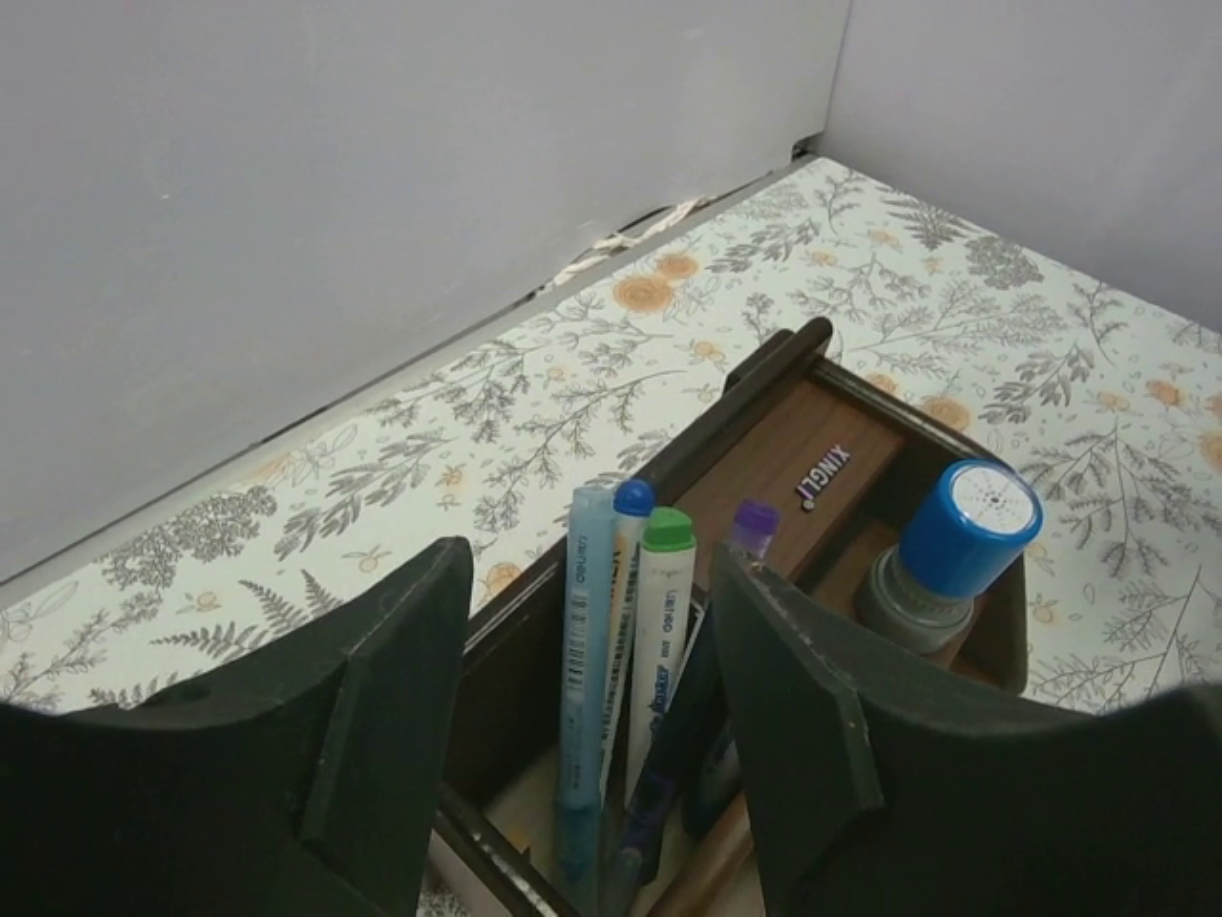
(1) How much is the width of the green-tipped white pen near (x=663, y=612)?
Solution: That'd be about 12 mm.
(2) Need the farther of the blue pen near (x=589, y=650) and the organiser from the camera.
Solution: The organiser sits farther back.
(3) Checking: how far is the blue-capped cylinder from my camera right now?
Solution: Looks like 192 mm.
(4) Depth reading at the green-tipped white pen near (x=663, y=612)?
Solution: Estimated at 179 mm.
